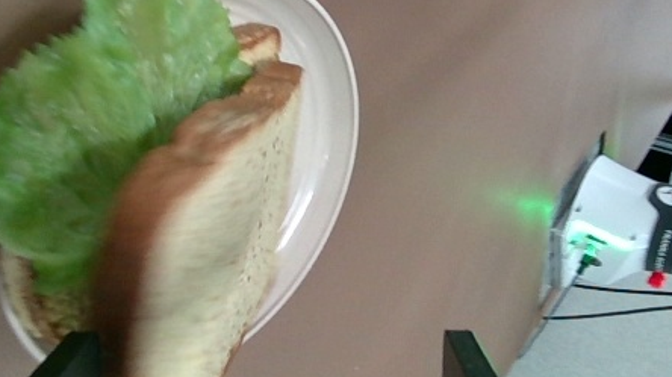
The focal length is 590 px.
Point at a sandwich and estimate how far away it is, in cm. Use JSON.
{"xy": [140, 138], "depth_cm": 18.7}
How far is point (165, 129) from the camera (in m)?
0.198
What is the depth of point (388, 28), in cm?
37.7
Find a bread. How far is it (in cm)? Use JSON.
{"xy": [186, 270], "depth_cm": 15.9}
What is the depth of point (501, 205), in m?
0.640
